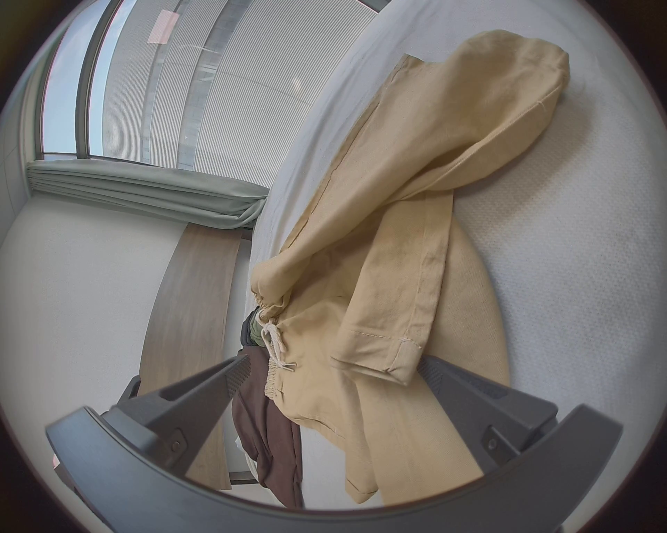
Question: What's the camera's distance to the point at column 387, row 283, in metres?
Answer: 0.100 metres

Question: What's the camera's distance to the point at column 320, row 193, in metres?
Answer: 0.285 metres

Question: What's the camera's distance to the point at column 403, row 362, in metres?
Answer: 0.081 metres

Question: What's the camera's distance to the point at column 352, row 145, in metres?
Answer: 0.224 metres

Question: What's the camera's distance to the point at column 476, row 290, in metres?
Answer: 0.078 metres

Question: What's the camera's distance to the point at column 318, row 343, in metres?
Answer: 0.200 metres

